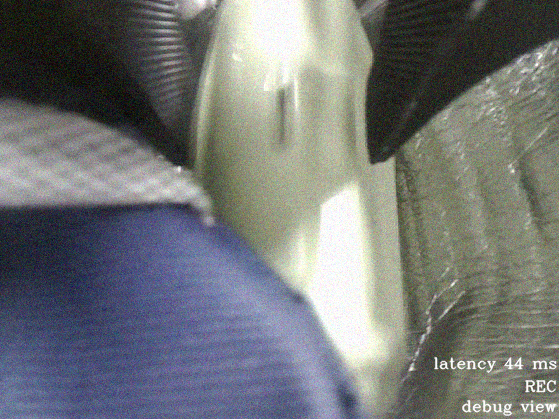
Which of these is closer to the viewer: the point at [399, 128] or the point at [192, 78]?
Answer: the point at [399, 128]
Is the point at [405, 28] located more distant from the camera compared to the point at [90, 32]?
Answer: yep
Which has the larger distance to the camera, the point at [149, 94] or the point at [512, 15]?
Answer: the point at [149, 94]
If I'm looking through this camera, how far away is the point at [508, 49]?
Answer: 2.7 in
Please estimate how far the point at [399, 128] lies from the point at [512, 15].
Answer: 1.5 in
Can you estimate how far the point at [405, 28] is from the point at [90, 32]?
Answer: 2.3 in
